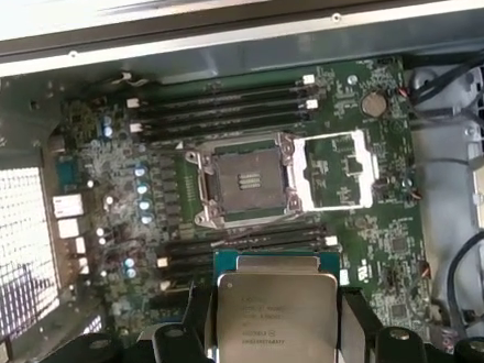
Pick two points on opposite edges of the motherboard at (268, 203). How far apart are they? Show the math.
Real size ≈ 28.4 cm
Edges: (87, 214), (420, 195)
Size in the image = √((420 − 87)² + (214 − 195)²) = 334 px
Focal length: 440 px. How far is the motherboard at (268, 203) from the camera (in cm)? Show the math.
Depth = focal length × real size ÷ size in the image = 440 × 28.4 ÷ 334 = 37.4 cm
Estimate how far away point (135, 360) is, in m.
0.10
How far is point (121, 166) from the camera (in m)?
0.38
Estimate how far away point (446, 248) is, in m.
0.39
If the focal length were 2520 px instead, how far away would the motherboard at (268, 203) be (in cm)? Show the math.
Depth = focal length × real size ÷ size in the image = 2520 × 28.4 ÷ 334 = 214.3 cm
